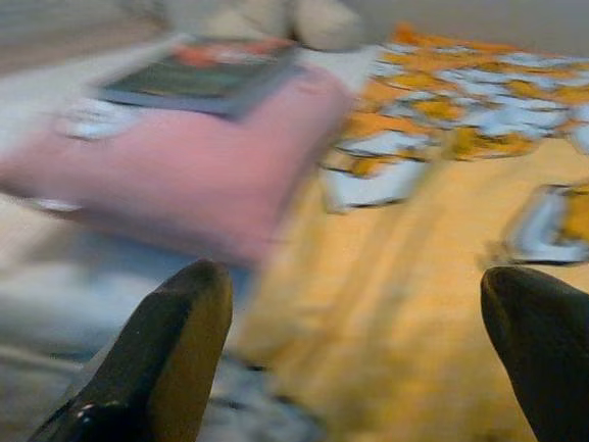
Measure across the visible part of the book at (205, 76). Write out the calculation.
Actual span ~ 16.3 cm
Edge pixels: (123, 74), (284, 78)
Apparent span = sqrt((284 - 123)**2 + (78 - 74)**2) = 161 px
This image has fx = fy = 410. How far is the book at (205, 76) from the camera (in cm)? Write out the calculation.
Distance from the camera = focal length * actual span / apparent span = 410 * 16.3 / 161 = 41.5 cm
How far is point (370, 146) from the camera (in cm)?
55.0
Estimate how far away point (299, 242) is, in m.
0.352
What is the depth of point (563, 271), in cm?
33.4
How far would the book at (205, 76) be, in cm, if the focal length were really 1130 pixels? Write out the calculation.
Distance from the camera = focal length * actual span / apparent span = 1130 * 16.3 / 161 = 114.4 cm
